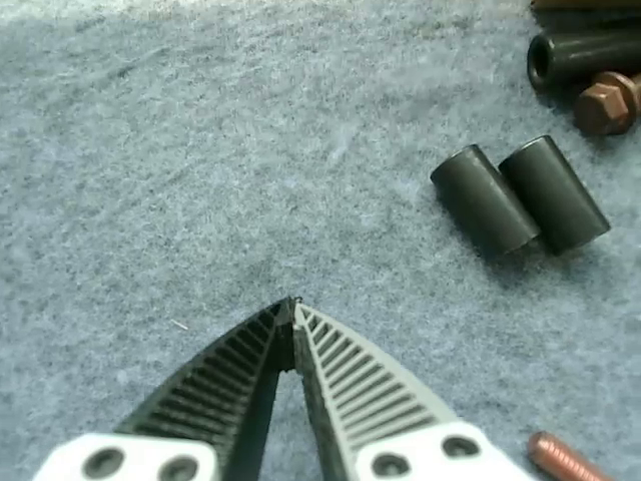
Q1. Compute the depth of pixel (468, 451) in camera coordinates. Answer in a sentence.
A1. Measured from the camera, pixel (468, 451) is 7.6 centimeters away.

Q2. Depth to pixel (576, 106), please. Answer in a sentence.
A2. The distance from the camera to pixel (576, 106) is 15.3 centimeters.

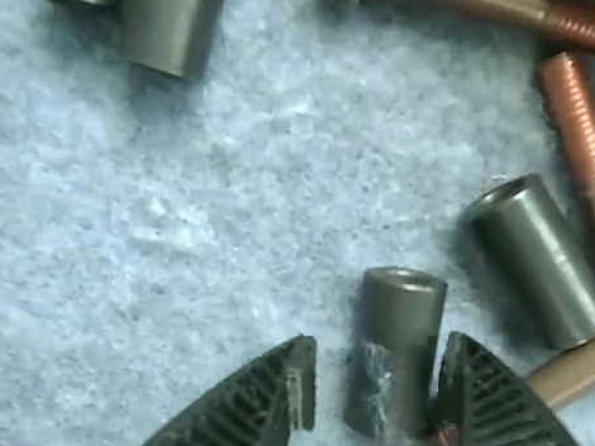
Q3. Compute the depth of pixel (77, 394) in camera coordinates. Answer in a sentence.
A3. Measured from the camera, pixel (77, 394) is 14.0 centimeters away.

Q4. Depth to pixel (567, 161), please. Answer in a sentence.
A4. The distance from the camera to pixel (567, 161) is 12.3 centimeters.

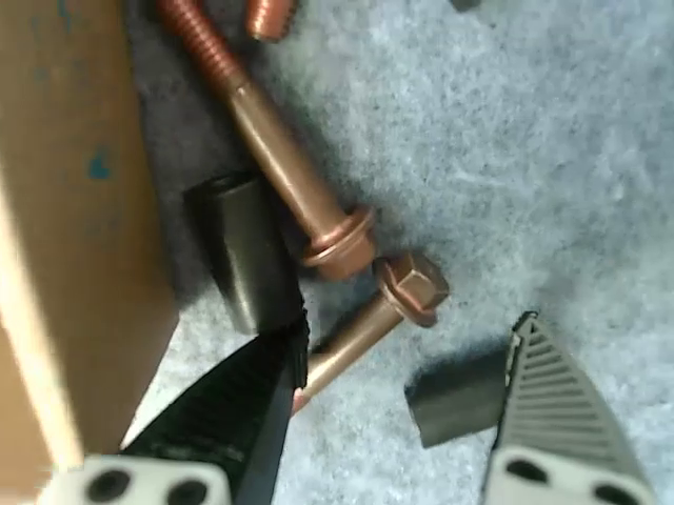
Q5. Compute the depth of pixel (42, 52) in camera coordinates. Answer in a sentence.
A5. Measured from the camera, pixel (42, 52) is 6.6 centimeters away.

Q6. Depth to pixel (120, 461), please. Answer in a sentence.
A6. The distance from the camera to pixel (120, 461) is 7.6 centimeters.

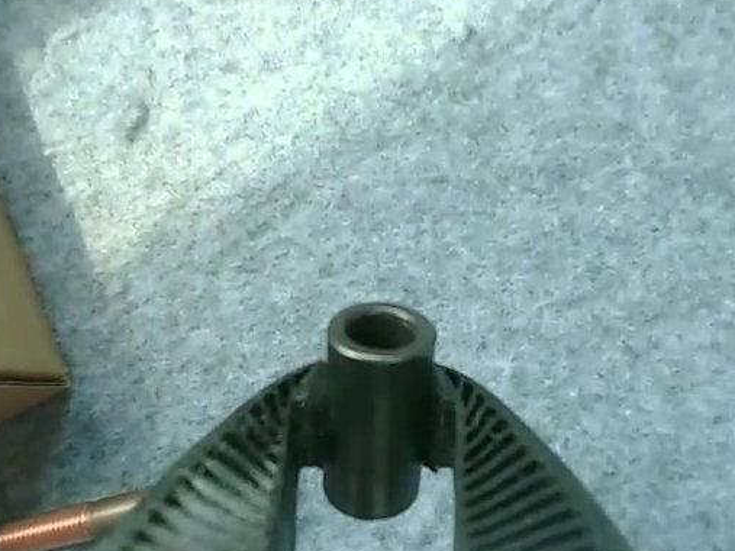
Q7. Compute the depth of pixel (50, 2) in camera coordinates. Answer in a sentence.
A7. Measured from the camera, pixel (50, 2) is 21.6 centimeters away.

Q8. Depth to pixel (713, 332), please. Answer in a sentence.
A8. The distance from the camera to pixel (713, 332) is 15.9 centimeters.

